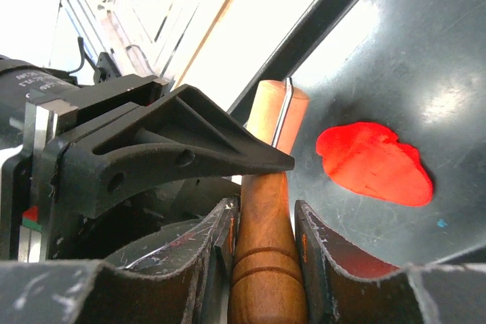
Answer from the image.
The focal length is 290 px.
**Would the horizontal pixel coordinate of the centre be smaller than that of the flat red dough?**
yes

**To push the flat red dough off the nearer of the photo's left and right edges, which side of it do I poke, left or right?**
left

